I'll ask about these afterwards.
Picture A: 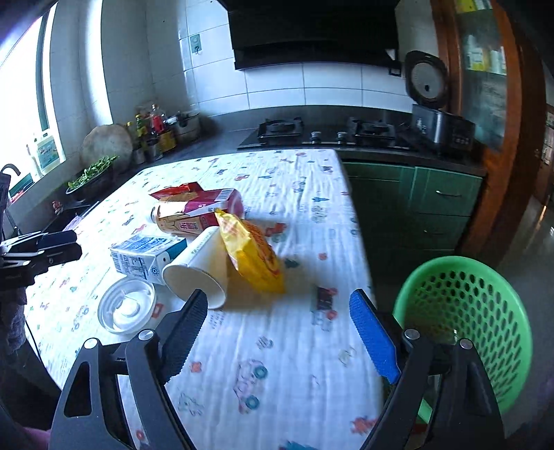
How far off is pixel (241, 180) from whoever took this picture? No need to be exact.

Approximately 493 mm

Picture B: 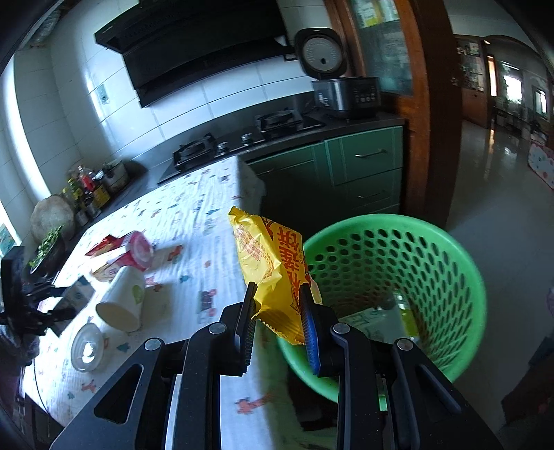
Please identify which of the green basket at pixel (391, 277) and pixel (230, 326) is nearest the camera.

Pixel (230, 326)

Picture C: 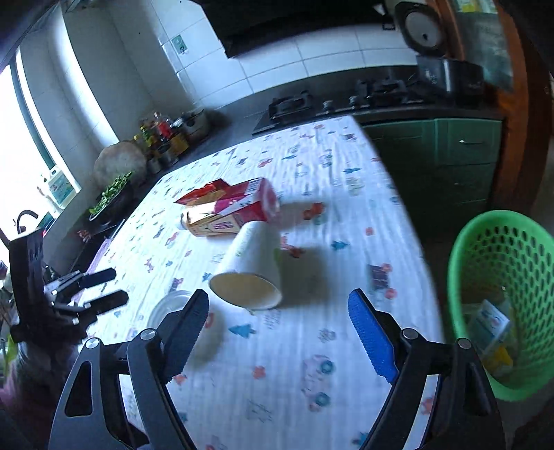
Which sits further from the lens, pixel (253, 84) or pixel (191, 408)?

Pixel (253, 84)

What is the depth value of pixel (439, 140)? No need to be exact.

Approximately 556 mm

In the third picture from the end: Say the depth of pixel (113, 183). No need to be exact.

Approximately 748 mm

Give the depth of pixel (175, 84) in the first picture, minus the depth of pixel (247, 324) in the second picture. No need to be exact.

906 mm

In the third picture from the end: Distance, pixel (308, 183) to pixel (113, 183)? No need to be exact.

Approximately 879 mm

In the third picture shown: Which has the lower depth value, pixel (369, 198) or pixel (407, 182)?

Pixel (369, 198)

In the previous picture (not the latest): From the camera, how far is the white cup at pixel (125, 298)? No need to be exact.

Approximately 220 mm

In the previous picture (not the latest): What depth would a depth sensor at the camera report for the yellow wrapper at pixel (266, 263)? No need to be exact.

Approximately 117 mm

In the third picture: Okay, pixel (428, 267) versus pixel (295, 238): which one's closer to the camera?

Pixel (428, 267)

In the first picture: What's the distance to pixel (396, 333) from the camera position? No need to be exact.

Approximately 70 mm

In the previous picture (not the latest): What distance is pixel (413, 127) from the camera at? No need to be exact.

Approximately 698 mm

